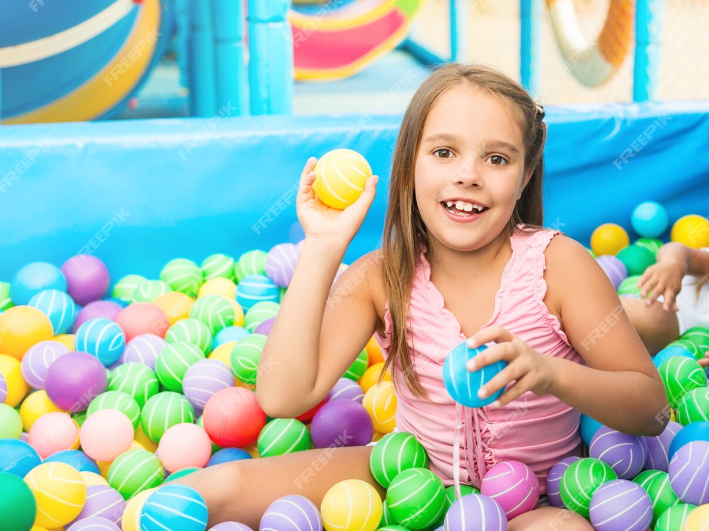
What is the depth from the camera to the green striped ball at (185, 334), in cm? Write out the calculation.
Opposite edges: (170, 326), (211, 342)
True span across the view ~ 8.3 cm
Apparent span = sqrt((211 - 170)**2 + (342 - 326)**2) = 44 px
Focal length ~ 1030 px
Depth = focal length * true span / apparent span = 1030 * 8.3 / 44 = 194.3 cm
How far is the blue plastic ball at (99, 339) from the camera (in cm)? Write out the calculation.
Opposite edges: (78, 327), (123, 351)
True span across the view ~ 9.4 cm
Apparent span = sqrt((123 - 78)**2 + (351 - 327)**2) = 51 px
Depth = focal length * true span / apparent span = 1030 * 9.4 / 51 = 189.8 cm
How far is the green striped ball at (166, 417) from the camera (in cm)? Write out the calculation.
Opposite edges: (142, 429), (191, 403)
True span across the view ~ 9.2 cm
Apparent span = sqrt((191 - 142)**2 + (429 - 403)**2) = 55 px
Depth = focal length * true span / apparent span = 1030 * 9.2 / 55 = 172.3 cm
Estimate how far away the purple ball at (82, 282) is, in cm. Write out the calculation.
Opposite edges: (85, 253), (85, 305)
True span across the view ~ 10.8 cm
Apparent span = 305 - 253 = 52 px
Depth = focal length * true span / apparent span = 1030 * 10.8 / 52 = 213.9 cm
